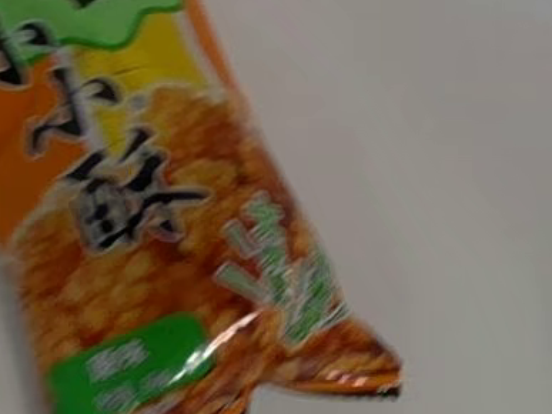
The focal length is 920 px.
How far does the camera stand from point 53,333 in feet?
0.759

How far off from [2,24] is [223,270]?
0.090m

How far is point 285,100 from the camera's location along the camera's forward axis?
0.303 metres

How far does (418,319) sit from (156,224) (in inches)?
3.78

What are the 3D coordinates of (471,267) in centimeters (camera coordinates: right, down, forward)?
(6.0, 2.0, 29.5)

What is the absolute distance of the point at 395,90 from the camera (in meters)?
0.309

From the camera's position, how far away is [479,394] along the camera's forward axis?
28.3 cm

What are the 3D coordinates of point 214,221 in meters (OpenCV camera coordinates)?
(-0.016, 0.004, 0.238)

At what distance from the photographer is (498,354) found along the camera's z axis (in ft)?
0.944

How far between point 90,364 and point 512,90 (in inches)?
6.63

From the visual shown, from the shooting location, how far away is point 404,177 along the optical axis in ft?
0.986

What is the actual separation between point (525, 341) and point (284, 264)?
9.3cm

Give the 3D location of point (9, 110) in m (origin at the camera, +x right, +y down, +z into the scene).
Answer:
(-0.072, -0.025, 0.246)

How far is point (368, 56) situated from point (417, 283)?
0.249 feet

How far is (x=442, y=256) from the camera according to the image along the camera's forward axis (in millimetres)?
295

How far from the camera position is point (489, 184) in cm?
30.4

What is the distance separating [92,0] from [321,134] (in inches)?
3.43

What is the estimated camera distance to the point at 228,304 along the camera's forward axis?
0.233 meters
